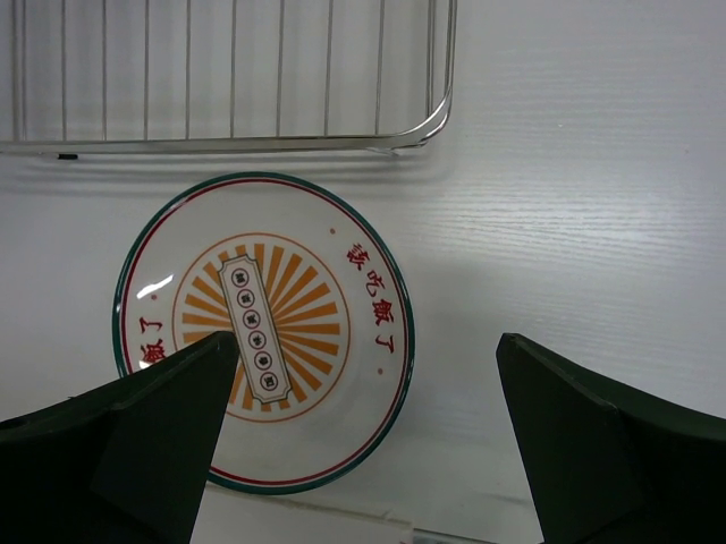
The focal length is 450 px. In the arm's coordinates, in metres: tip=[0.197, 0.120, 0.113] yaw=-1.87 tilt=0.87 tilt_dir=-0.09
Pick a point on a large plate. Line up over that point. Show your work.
Large plate: at (263, 329)
Spot straight below the gripper: (408, 314)
Offset right in the picture ~ -0.096 m
Offset up in the picture ~ -0.013 m
Picture right, in the arm's axes = (cos(yaw), sin(yaw)) = (cos(-1.87), sin(-1.87)) = (-0.295, -0.956)
Picture up, in the arm's axes = (-sin(yaw), cos(yaw)) = (0.956, -0.295)
Move = offset right * picture right + offset up * picture up = -0.096 * (-0.295, -0.956) + (-0.013) * (0.956, -0.295) = (0.016, 0.096) m
Target = tip + move = (0.197, 0.120) + (0.016, 0.096) = (0.213, 0.216) m
Distance to move = sqrt(0.016**2 + 0.096**2) = 0.097 m
Lined up before moving (within 0.02 m)? 0.097 >= 0.02, so no
